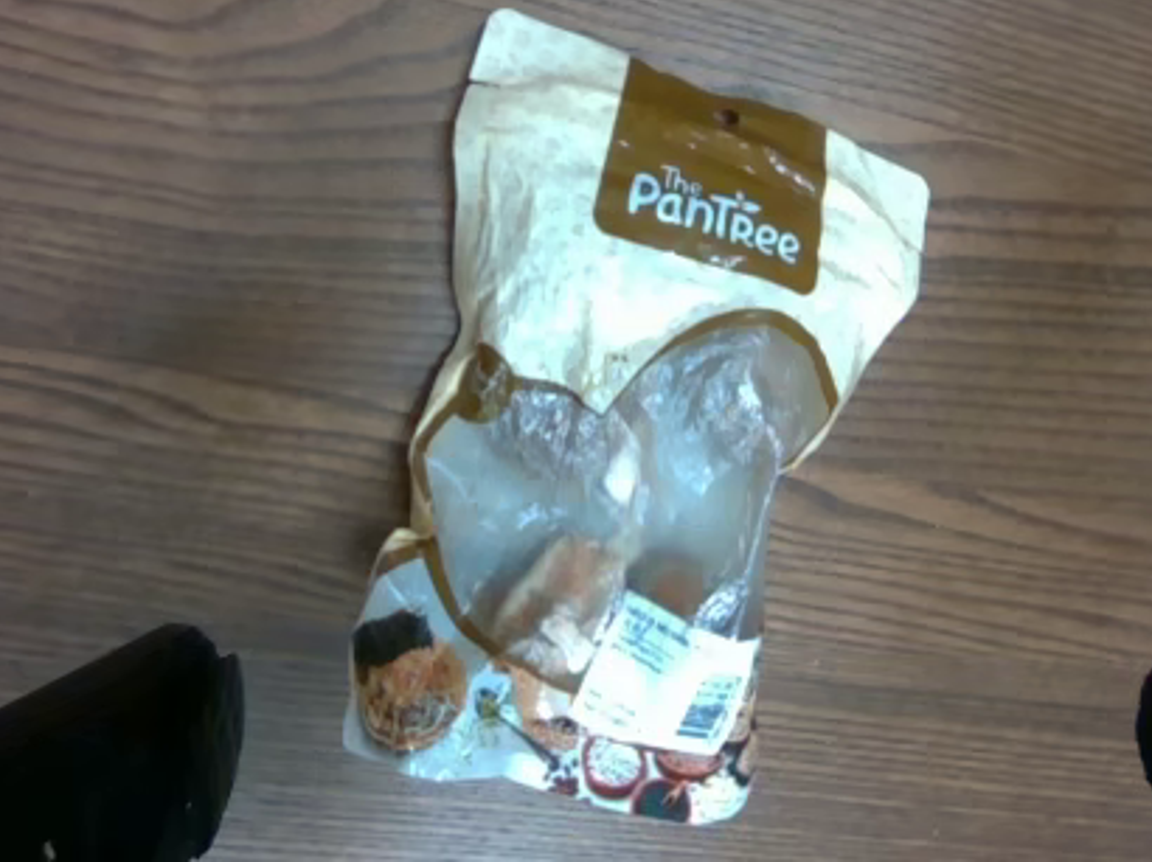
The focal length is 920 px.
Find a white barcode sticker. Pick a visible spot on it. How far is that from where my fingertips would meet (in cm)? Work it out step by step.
Where the fingertips would meet: at (650, 681), depth ≈ 9.5 cm
White barcode sticker: at (667, 678), depth ≈ 26.6 cm
Ahead = object depth − fingertip depth = 26.6 − 9.5 = 17.1 cm
Right of the fingertips ≈ 0.3 cm
Down from the fingertips ≈ 5.9 cm
Straight-line distance = √(ahead² + right² + down²) = √(17.1² + 0.3² + 5.9²) = 18.1 cm
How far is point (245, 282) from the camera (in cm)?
26.8
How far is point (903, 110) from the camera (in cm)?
31.2
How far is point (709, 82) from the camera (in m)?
0.297
